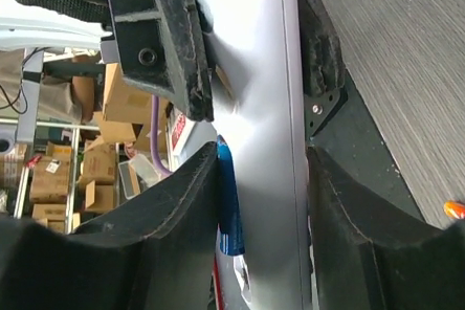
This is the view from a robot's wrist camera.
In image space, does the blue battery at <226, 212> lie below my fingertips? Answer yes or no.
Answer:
Yes
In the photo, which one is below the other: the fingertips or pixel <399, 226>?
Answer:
Pixel <399, 226>
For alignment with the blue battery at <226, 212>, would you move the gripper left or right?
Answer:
left
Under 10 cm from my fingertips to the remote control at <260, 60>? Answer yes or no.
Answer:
Yes
